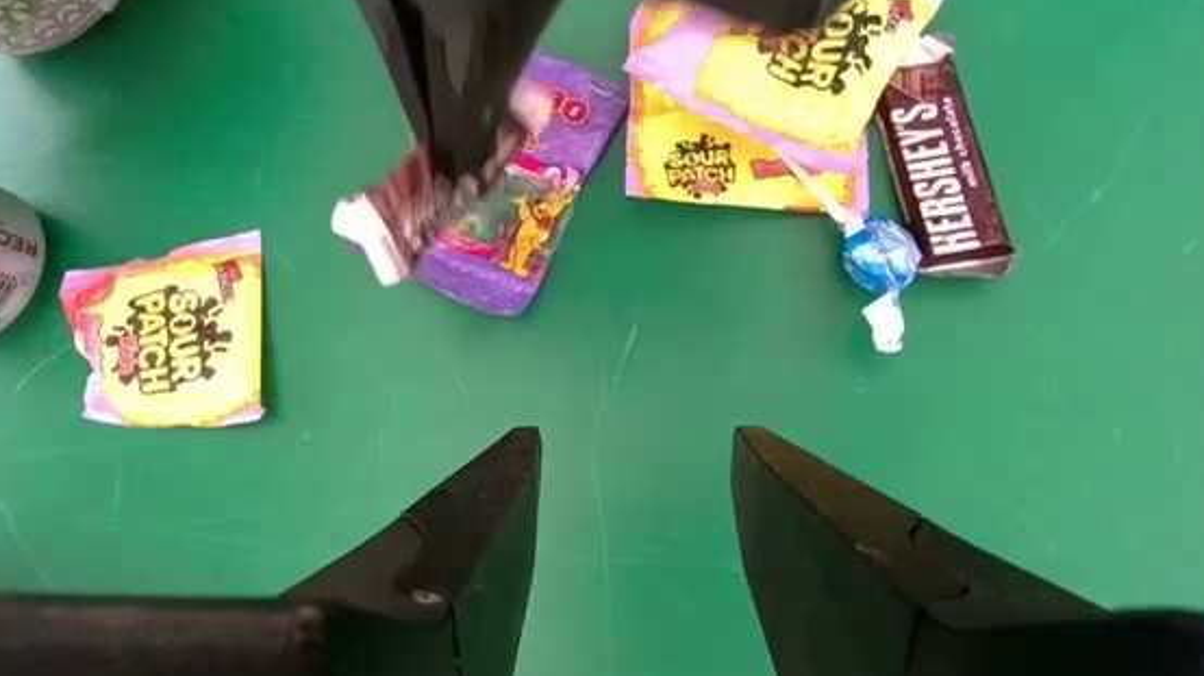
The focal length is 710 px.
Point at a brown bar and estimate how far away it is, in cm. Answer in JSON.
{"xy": [946, 198], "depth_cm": 21.8}
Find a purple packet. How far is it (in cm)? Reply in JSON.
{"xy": [483, 266], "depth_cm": 23.6}
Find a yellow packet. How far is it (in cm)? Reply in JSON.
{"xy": [796, 81], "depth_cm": 22.6}
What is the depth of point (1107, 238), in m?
0.216
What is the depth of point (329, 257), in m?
0.260
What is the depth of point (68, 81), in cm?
30.0
